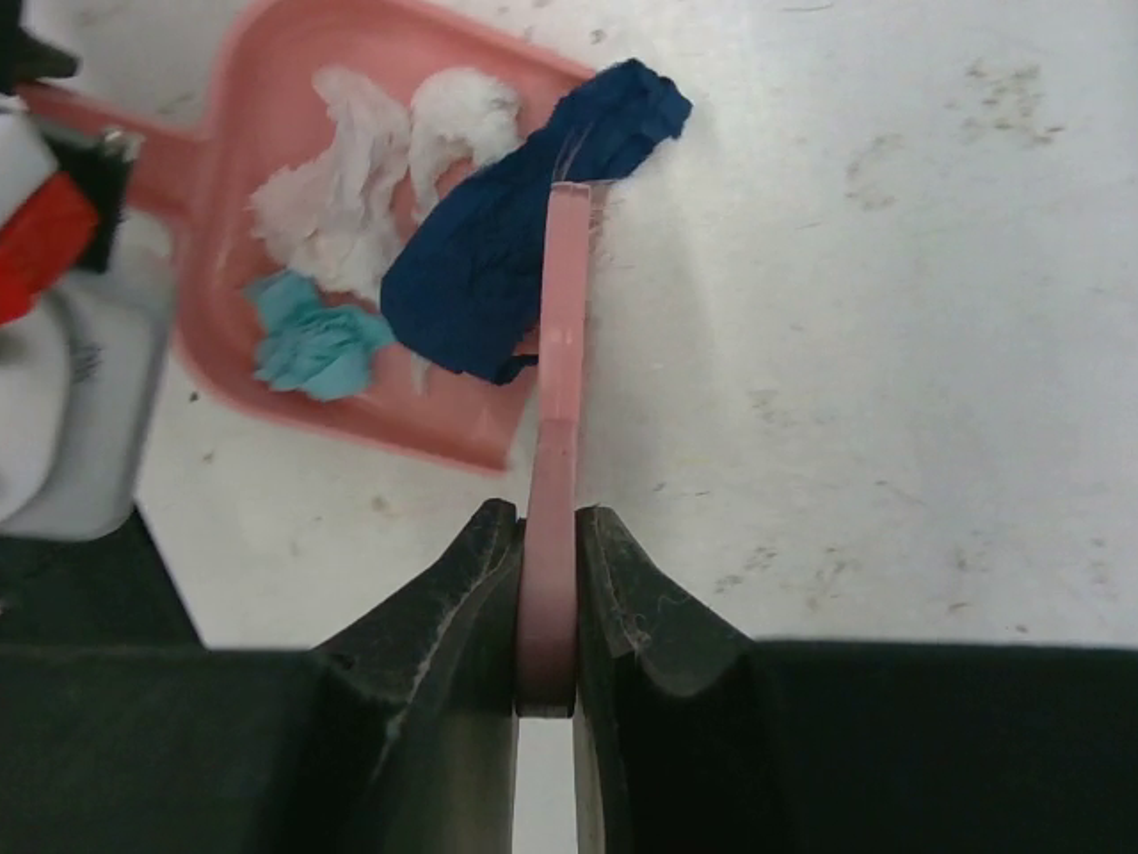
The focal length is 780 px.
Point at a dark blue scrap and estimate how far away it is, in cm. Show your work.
Location: (459, 298)
Edge pixels: (432, 361), (623, 63)
Size in the image = sqrt((623 - 432)^2 + (361 - 63)^2) = 354 px
Actual size ≈ 11.4 cm
Depth = focal length * actual size / size in the image = 780 * 11.4 / 354 = 25.1 cm
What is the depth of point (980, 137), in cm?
25.5
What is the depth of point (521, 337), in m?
0.268
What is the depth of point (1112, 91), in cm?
24.9
